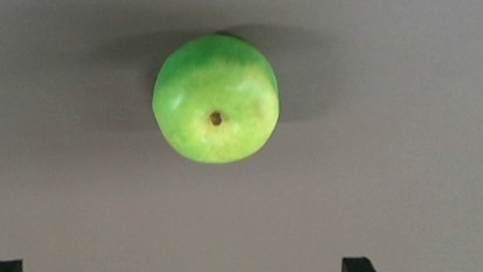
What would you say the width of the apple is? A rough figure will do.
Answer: 8cm
